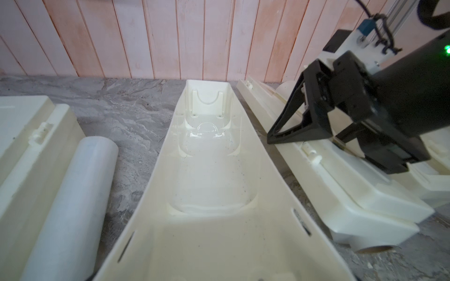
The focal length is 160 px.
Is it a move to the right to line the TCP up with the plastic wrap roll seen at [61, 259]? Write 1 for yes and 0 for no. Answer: 0
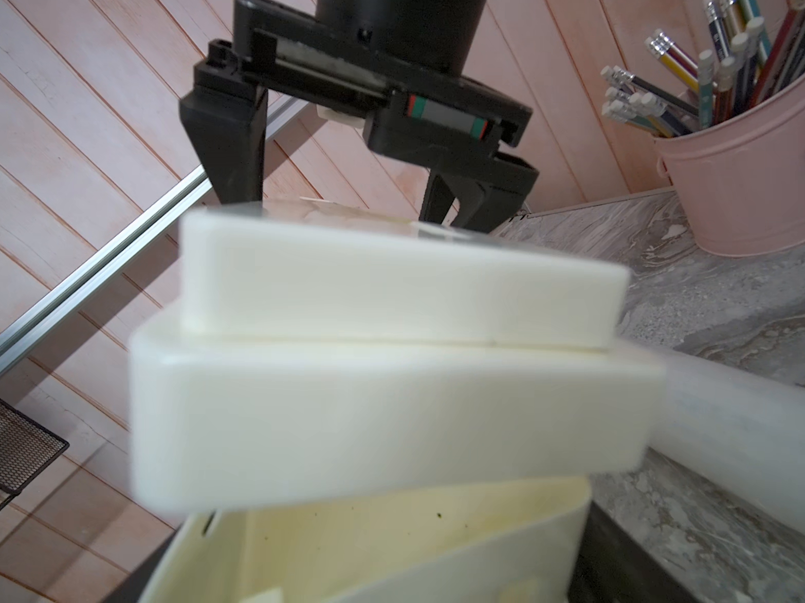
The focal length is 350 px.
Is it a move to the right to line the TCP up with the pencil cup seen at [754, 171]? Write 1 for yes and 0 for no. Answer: 1
